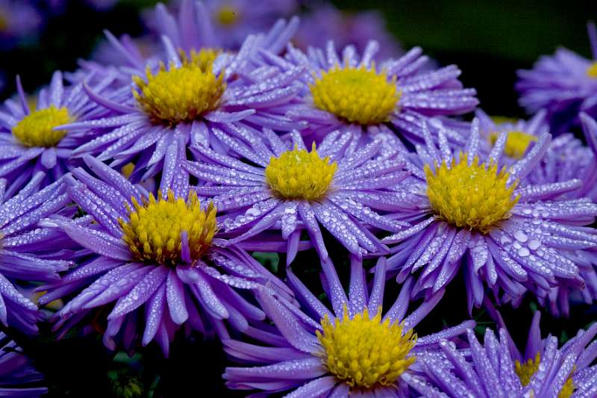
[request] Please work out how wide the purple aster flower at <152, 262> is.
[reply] Best guess: 3.4 cm.
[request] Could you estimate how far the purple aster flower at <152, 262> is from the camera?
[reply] About 15.3 cm from the camera.
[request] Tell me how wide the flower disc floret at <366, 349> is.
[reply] About 1.4 cm across.
